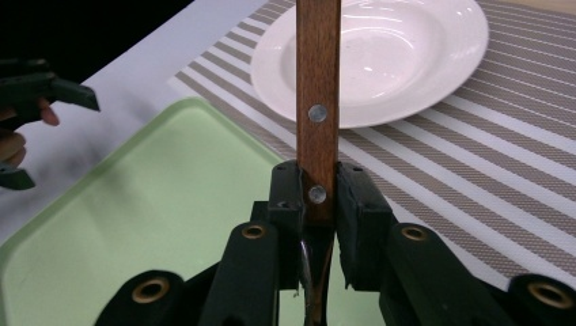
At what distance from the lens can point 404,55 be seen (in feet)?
0.937

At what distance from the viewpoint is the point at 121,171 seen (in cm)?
32.0

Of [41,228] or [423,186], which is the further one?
[41,228]

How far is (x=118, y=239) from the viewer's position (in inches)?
10.66

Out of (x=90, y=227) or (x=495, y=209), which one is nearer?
(x=495, y=209)

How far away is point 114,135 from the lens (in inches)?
14.22

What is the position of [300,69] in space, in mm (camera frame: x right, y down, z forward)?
(4, -26, 84)

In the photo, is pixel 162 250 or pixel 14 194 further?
pixel 14 194

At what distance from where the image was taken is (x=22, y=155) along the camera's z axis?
30.9 cm

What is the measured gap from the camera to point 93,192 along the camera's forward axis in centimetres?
31.5

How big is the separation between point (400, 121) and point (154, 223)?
0.238 m

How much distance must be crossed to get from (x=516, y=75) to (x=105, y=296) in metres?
0.392

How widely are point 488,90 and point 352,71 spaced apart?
0.119m

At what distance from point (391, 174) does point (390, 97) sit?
0.067 meters

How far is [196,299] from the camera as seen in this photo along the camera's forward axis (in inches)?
2.40

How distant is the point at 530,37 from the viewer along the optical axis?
265 millimetres

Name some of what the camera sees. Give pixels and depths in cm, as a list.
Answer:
- brown wooden handle (317, 82): 8.4 cm

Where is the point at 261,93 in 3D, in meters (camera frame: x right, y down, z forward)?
(-0.024, -0.064, 0.272)
